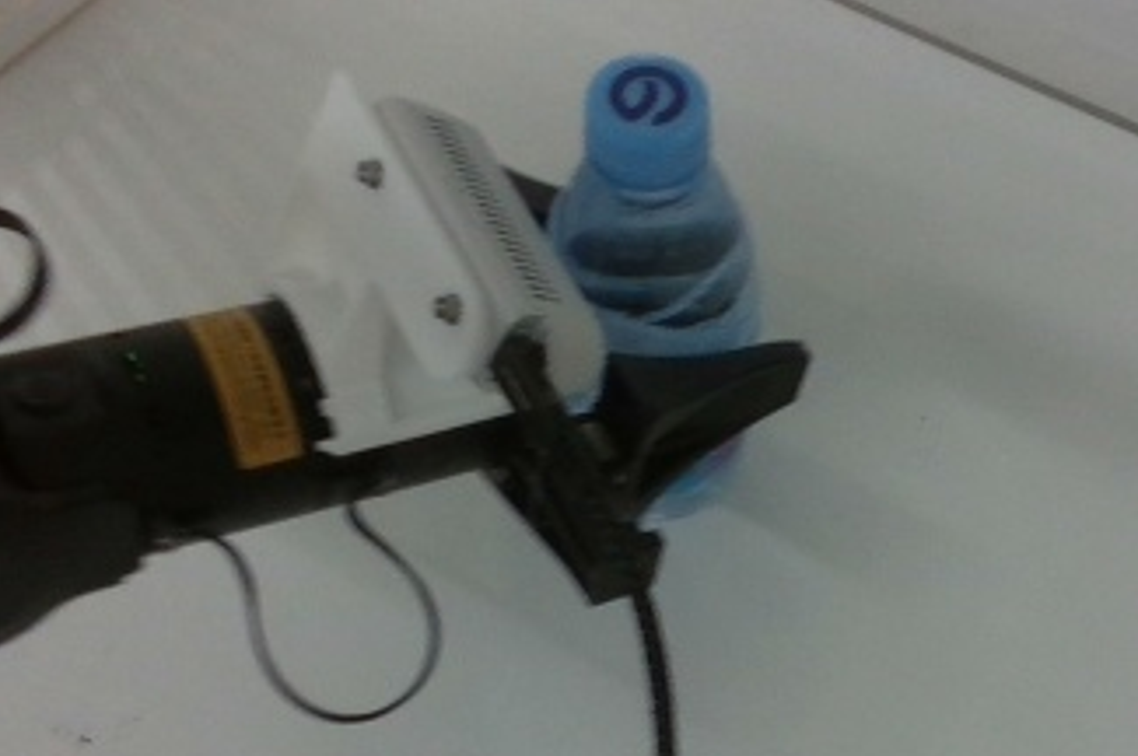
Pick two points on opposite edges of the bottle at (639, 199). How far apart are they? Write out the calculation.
Physical size ≈ 8.2 cm
Edge pixels: (601, 72), (688, 363)
Size in pixels = sqrt((688 - 601)^2 + (363 - 72)^2) = 304 px
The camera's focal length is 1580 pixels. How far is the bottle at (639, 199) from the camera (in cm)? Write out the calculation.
Depth = focal length * physical size / size in pixels = 1580 * 8.2 / 304 = 42.6 cm
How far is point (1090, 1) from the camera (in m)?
0.632
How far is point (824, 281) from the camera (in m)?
0.566
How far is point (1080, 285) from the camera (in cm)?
56.5
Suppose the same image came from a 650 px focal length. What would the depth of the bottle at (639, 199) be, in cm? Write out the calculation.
Depth = focal length * physical size / size in pixels = 650 * 8.2 / 304 = 17.5 cm
